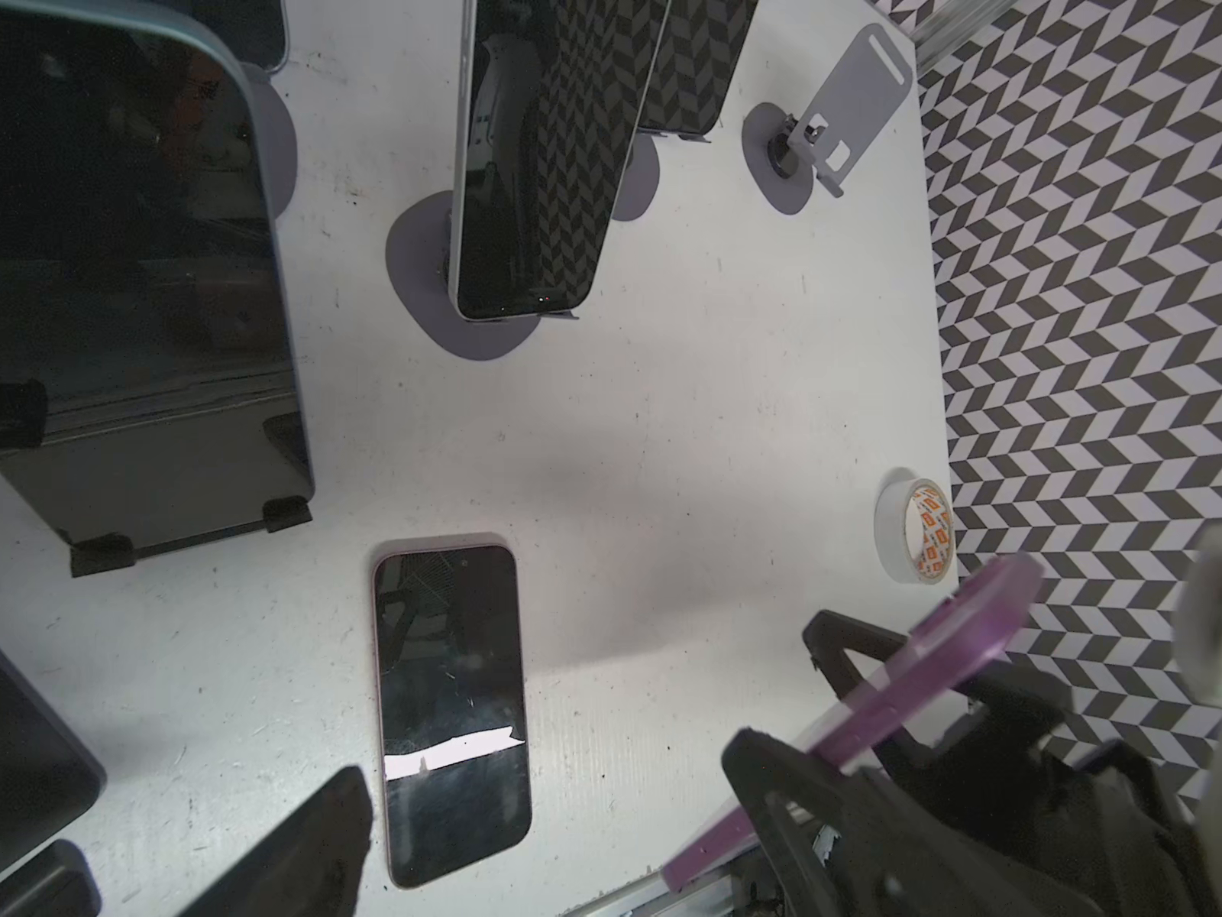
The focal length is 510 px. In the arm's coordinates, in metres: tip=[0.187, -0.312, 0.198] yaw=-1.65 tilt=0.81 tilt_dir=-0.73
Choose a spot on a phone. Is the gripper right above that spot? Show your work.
Phone: pixel (446, 606)
Spot straight below the gripper: (391, 666)
Error right in the picture ≈ 0.024 m
Error up in the picture ≈ 0.025 m
Picture right, in the arm's axes = (cos(yaw), sin(yaw)) = (cos(-1.65), sin(-1.65)) = (-0.079, -0.997)
Picture up, in the arm's axes = (-sin(yaw), cos(yaw)) = (0.997, -0.079)
Move = error right × picture right + error up × picture up = 0.024 × (-0.079, -0.997) + 0.025 × (0.997, -0.079) = (0.023, -0.026) m
Goal = tip + move = (0.187, -0.312) + (0.023, -0.026) = (0.210, -0.338) m
Distance to move = √(0.023² + (-0.026)²) = 0.035 m
Lined up (within 0.02 m)? 0.035 ≥ 0.02, so no
